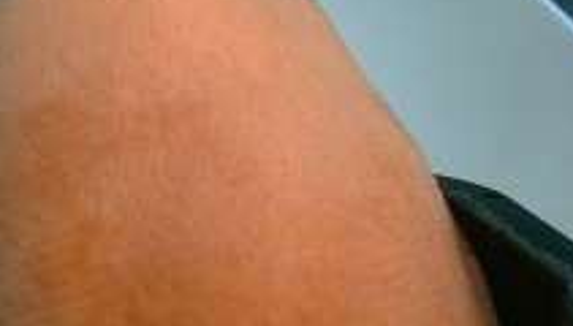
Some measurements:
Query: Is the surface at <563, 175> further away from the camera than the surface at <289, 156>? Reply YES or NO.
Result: YES
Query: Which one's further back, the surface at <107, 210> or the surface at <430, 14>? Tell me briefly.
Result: The surface at <430, 14>.
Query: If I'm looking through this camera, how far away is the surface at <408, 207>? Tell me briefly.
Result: 75 millimeters, roughly.
